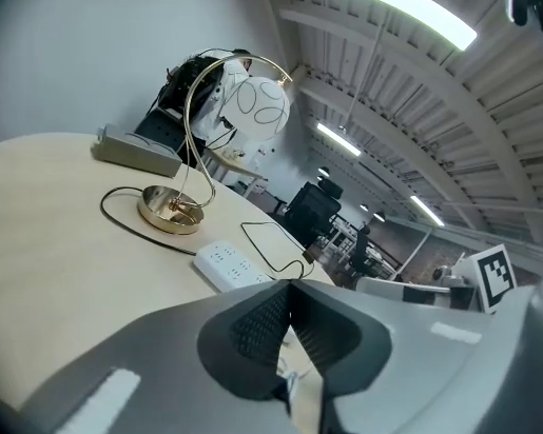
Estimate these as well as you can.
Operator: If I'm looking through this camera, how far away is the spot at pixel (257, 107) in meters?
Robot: Around 0.23 m.
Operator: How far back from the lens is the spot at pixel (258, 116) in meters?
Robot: Around 0.24 m.
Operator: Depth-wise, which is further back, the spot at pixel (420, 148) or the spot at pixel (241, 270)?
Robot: the spot at pixel (420, 148)
